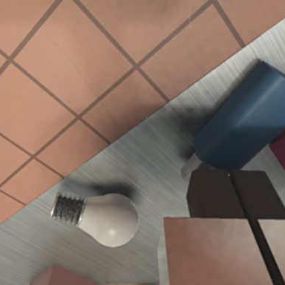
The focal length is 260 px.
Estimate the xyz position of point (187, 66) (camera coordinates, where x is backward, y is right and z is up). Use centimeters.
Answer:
(-8.1, 1.4, 2.4)

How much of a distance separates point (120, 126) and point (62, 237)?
0.076 meters

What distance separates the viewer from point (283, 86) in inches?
2.83

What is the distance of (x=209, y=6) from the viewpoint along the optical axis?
0.071 m

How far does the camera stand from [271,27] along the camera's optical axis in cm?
7.4

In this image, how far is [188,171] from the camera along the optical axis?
0.095m

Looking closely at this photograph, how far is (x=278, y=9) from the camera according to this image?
0.237 feet

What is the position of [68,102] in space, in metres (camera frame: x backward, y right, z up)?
(-0.088, -0.025, 0.014)

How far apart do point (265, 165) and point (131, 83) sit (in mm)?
64

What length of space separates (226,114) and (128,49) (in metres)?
0.036

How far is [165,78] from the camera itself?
83 mm

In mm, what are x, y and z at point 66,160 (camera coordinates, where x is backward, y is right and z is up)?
(-104, -31, -7)

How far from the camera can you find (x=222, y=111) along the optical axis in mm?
85

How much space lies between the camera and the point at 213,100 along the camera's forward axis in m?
0.088

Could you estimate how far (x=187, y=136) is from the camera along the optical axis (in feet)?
0.316

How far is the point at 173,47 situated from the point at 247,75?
0.083 ft
